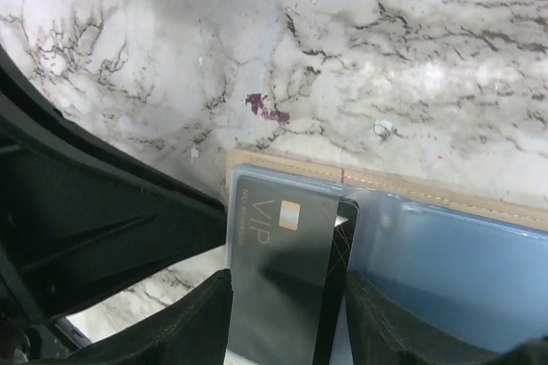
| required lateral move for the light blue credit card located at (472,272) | right |
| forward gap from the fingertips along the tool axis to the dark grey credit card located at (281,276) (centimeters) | 0.7 |
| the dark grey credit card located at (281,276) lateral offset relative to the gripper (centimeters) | left 0.3 |
